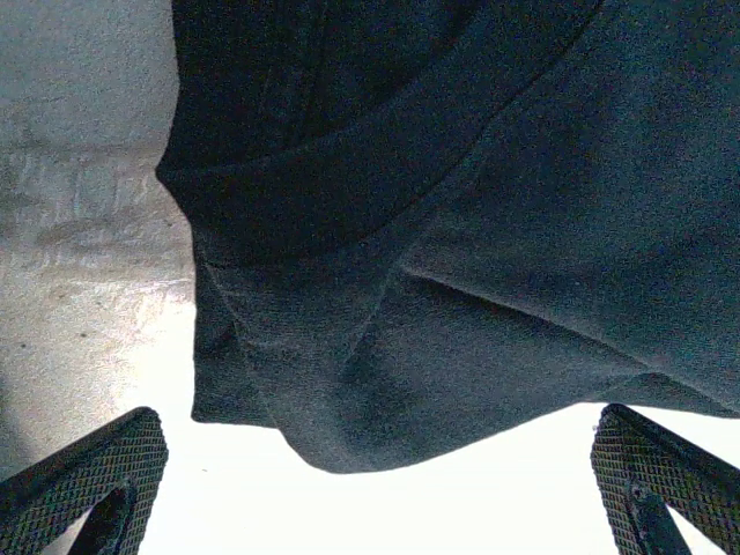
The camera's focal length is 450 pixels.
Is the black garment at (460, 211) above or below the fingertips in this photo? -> above
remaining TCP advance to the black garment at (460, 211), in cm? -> about 3.5cm
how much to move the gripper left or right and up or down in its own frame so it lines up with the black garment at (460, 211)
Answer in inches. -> 0.8in right and 1.4in up
